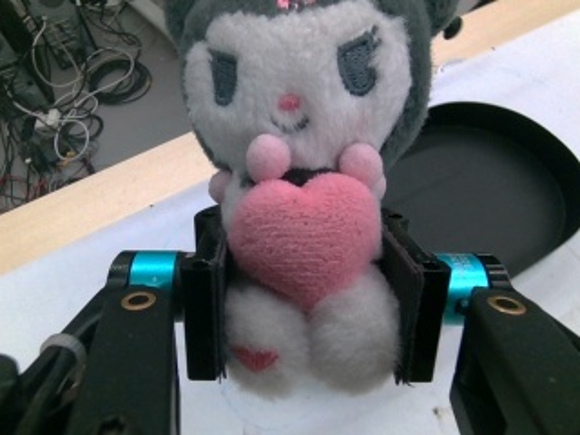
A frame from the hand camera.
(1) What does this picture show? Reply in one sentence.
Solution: A black gripper holds a grey-and-white plush toy with a pink heart above a white surface, with a round black pan-like object behind it and tangled cables in the background.
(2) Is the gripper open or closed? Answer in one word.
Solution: Open
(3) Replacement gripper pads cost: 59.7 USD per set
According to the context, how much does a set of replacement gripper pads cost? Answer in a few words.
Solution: 59.7 USD per set
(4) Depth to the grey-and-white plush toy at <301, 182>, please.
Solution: About 88 mm
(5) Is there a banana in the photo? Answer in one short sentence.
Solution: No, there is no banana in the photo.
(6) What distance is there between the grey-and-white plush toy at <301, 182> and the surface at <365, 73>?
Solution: About 26 mm
